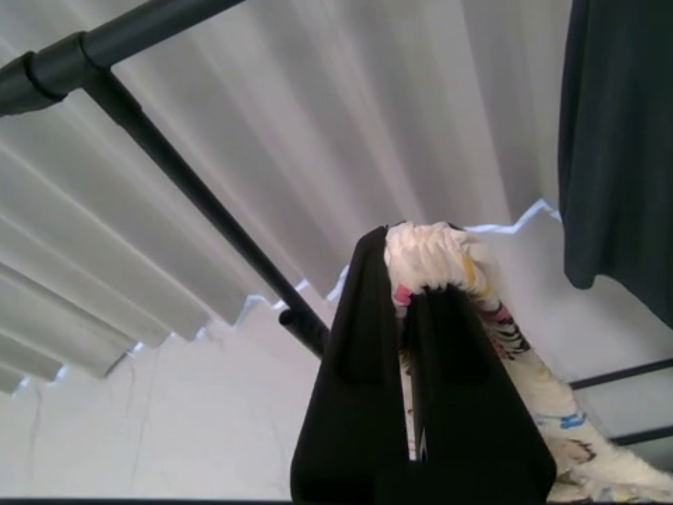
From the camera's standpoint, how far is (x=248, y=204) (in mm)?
1257

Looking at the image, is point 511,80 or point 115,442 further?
point 115,442

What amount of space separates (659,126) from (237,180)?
95.4cm

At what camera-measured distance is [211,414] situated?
1.447 meters

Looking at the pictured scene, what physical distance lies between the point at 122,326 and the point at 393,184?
1069mm

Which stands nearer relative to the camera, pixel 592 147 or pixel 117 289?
pixel 592 147

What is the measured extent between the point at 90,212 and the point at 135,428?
2.504 feet

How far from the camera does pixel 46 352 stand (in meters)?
1.629

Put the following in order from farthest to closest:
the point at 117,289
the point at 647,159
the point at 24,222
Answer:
the point at 117,289 > the point at 24,222 > the point at 647,159

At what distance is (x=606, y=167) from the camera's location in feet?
1.760

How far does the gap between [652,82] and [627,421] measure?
85.5 cm

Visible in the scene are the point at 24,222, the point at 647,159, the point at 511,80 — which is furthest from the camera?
the point at 24,222

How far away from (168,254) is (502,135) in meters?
1.011

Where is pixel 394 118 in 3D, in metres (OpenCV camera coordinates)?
(0.140, -0.320, 1.083)

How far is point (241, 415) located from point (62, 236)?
73.1 cm

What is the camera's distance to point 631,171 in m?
0.525

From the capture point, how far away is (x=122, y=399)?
1.631 meters

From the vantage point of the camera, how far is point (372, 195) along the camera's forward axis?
1.293 meters

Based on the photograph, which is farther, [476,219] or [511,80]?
[476,219]

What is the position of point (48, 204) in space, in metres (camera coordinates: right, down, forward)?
(-0.746, -0.125, 1.197)

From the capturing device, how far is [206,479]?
1.323 metres

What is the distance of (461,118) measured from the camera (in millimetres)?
1107

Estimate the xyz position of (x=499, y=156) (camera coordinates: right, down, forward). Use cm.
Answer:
(43.2, -25.3, 118.1)
